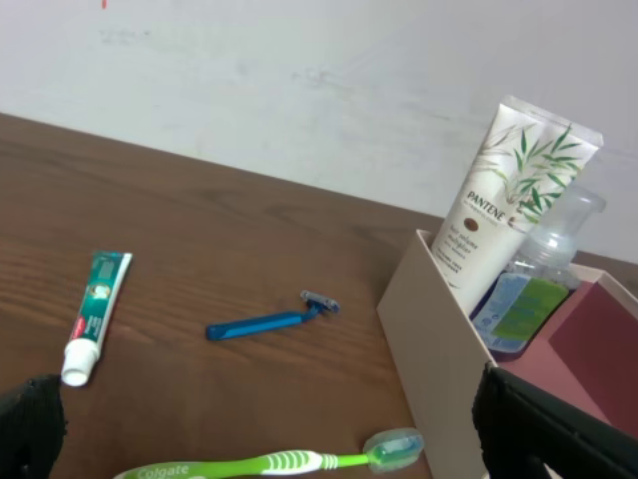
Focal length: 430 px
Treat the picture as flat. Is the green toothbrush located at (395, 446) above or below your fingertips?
below
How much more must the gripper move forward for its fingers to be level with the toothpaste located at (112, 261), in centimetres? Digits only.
24.0
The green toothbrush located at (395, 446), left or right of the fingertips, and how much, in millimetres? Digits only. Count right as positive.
84
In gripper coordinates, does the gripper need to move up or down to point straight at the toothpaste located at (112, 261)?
down
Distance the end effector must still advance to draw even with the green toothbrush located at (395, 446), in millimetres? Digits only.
113
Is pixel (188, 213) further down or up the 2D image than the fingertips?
up
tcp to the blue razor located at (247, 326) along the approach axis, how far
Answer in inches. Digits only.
8.1
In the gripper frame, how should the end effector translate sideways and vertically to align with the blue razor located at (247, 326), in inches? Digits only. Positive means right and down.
[-0.4, 5.4]
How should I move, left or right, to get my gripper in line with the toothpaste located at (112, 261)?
left
